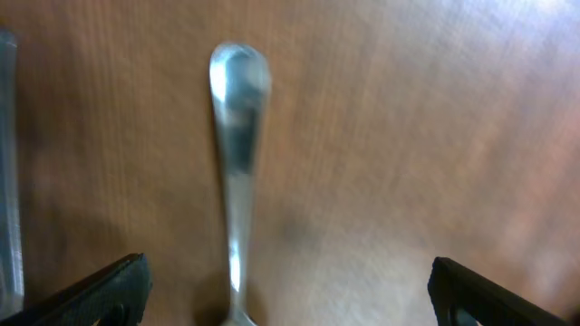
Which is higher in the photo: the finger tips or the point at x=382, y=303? the finger tips
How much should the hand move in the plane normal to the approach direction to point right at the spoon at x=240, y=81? 2 cm to the left, 5 cm up
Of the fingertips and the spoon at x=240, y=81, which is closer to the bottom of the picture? the fingertips
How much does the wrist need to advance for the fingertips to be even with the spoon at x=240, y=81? 4 cm
